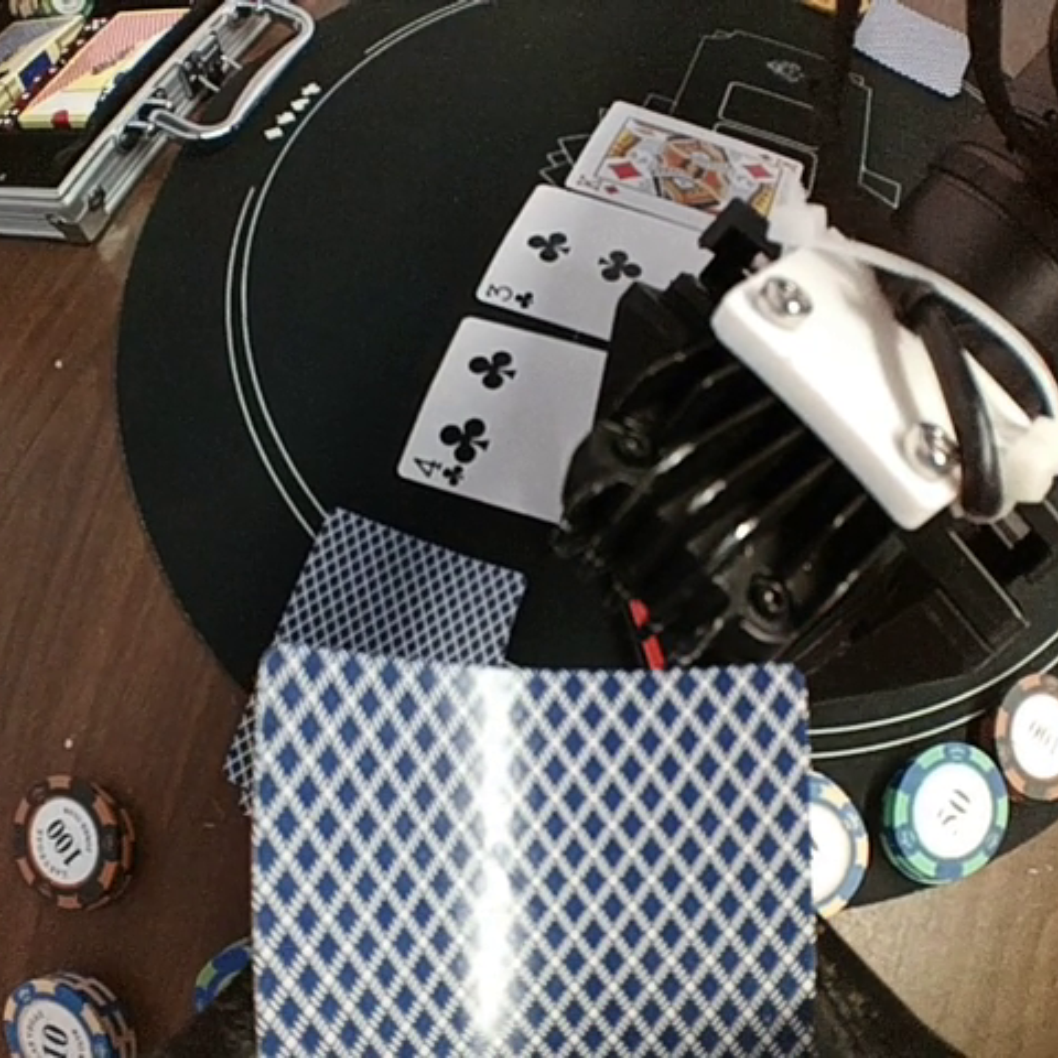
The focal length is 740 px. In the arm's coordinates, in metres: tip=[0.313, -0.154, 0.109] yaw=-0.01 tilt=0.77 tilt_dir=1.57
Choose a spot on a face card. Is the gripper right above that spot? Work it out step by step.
Face card: pixel (510, 406)
Where the gripper would land: (558, 935)
Offset right in the image ≈ -0.016 m
Offset up in the image ≈ 0.138 m
Image right, in the arm's axes = (cos(yaw), sin(yaw)) = (cos(-0.01), sin(-0.01)) = (1.000, -0.010)
Image up, in the arm's axes = (-sin(yaw), cos(yaw)) = (0.010, 1.000)
Move = offset right · image right + offset up · image up = -0.016 · (1.000, -0.010) + 0.138 · (0.010, 1.000) = (-0.015, 0.138) m
New position = tip + move = (0.313, -0.154) + (-0.015, 0.138) = (0.298, -0.016) m
Length of the move = √((-0.015)² + 0.138²) = 0.139 m
Lined up (within 0.02 m)? 0.139 ≥ 0.02, so no
